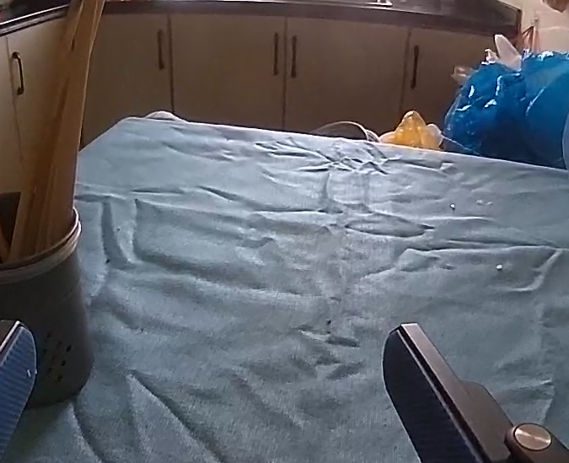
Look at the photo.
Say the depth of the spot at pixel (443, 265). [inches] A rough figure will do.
Approximately 16 in.
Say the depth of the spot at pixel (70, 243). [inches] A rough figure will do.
Approximately 9 in.
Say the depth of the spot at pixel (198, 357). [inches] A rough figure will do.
Approximately 12 in.
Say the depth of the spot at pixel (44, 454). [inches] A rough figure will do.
Approximately 9 in.
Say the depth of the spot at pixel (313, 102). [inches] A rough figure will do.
Approximately 61 in.
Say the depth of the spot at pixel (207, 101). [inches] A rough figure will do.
Approximately 63 in.
